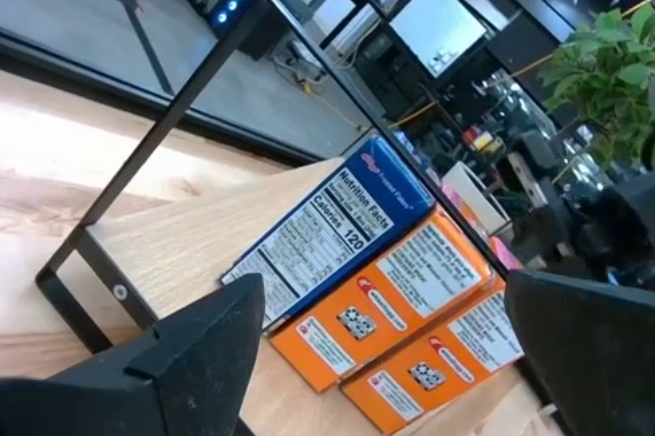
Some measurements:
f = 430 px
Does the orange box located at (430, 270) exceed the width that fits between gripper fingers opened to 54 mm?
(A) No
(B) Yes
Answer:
(A)
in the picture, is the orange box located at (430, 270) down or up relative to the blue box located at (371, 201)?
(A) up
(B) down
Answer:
(B)
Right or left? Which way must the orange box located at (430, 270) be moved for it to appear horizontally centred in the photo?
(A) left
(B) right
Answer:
(A)
